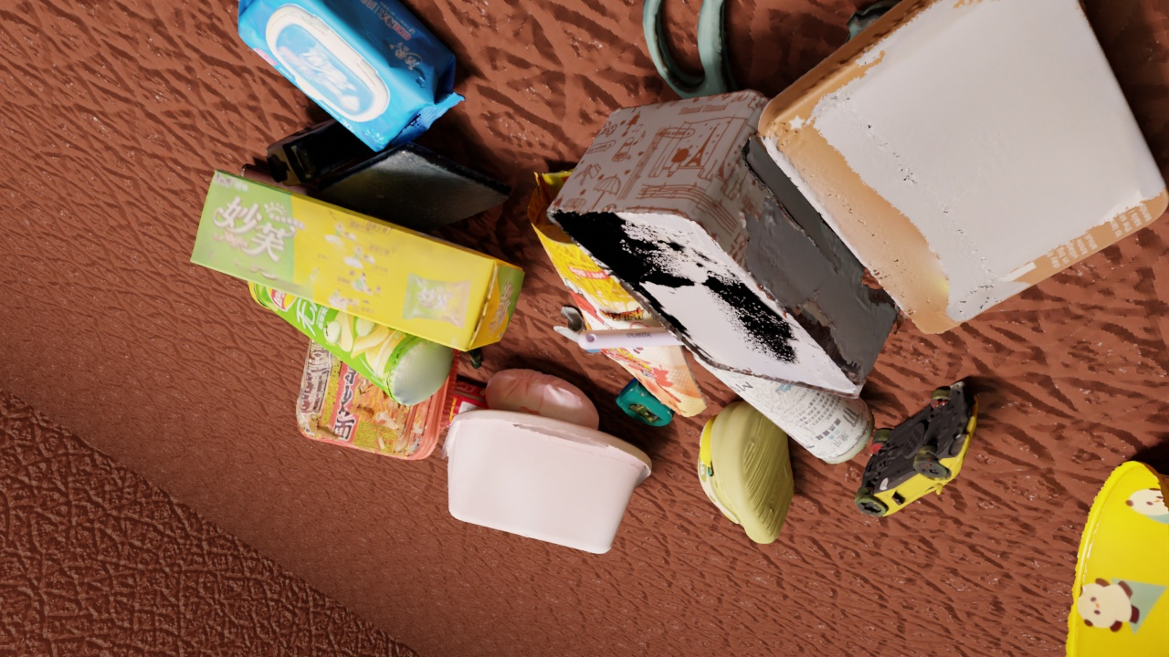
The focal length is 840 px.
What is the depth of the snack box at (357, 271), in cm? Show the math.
Edge pixels: (202, 210), (513, 313)
Physical size across the view ≈ 25.1 cm
Apparent size = sqrt((513 - 202)^2 + (313 - 210)^2) = 328 px
Depth = focal length * physical size / apparent size = 840 * 25.1 / 328 = 64.3 cm
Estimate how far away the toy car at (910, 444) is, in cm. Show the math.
Edge pixels: (855, 496), (977, 412)
Physical size across the view ≈ 11.1 cm
Apparent size = sqrt((977 - 855)^2 + (496 - 412)^2) = 148 px
Depth = focal length * physical size / apparent size = 840 * 11.1 / 148 = 63.0 cm
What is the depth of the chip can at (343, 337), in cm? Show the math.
Edge pixels: (251, 294), (453, 363)
Physical size across the view ≈ 19.4 cm
Apparent size = sqrt((453 - 251)^2 + (363 - 294)^2) = 213 px
Depth = focal length * physical size / apparent size = 840 * 19.4 / 213 = 76.5 cm
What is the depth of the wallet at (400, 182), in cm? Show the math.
Edge pixels: (314, 196), (509, 187)
Physical size across the view ≈ 14.7 cm
Apparent size = sqrt((509 - 314)^2 + (196 - 187)^2) = 195 px
Depth = focal length * physical size / apparent size = 840 * 14.7 / 195 = 63.3 cm
